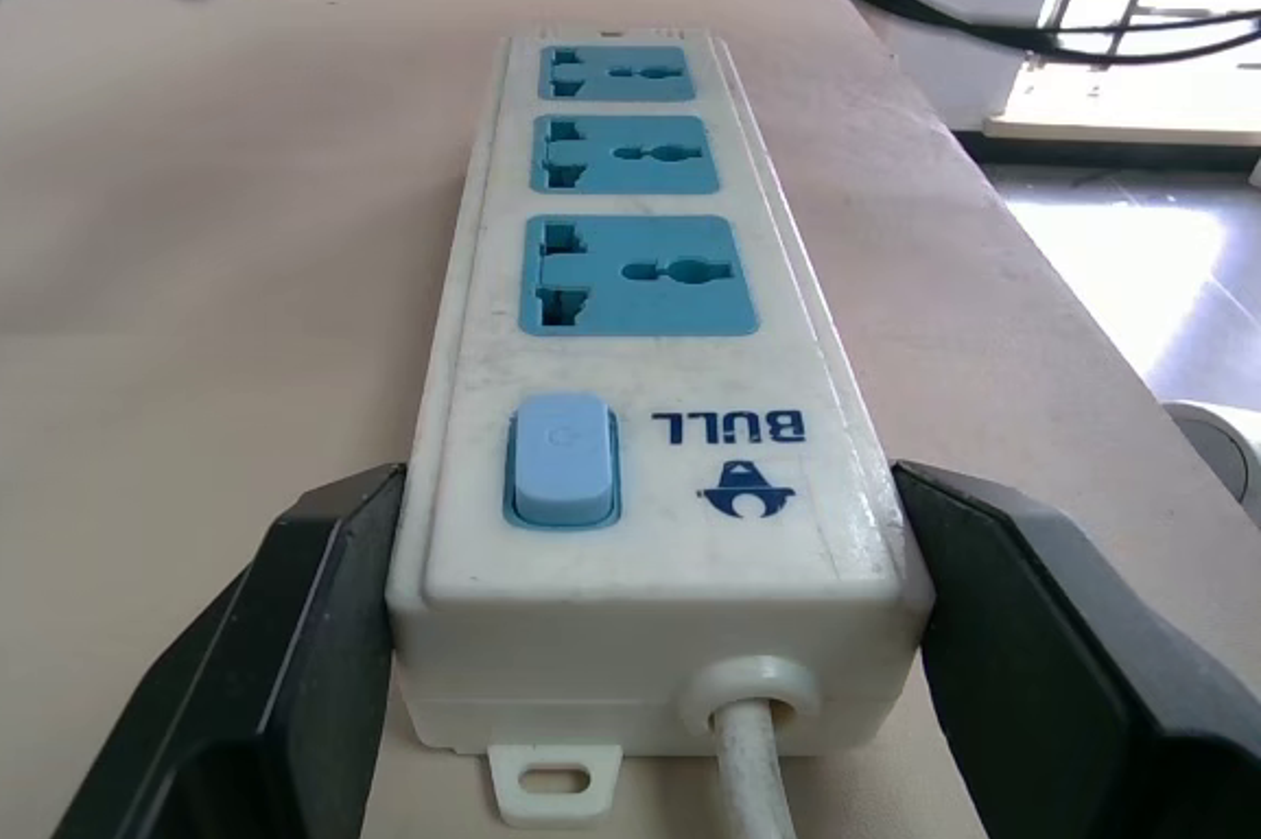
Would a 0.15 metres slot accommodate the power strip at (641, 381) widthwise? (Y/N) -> Y
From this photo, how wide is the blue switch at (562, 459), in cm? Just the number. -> 1.2
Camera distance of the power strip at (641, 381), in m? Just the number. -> 0.111
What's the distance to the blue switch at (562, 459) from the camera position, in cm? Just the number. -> 9.6
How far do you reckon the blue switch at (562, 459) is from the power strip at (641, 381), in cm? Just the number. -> 2.1
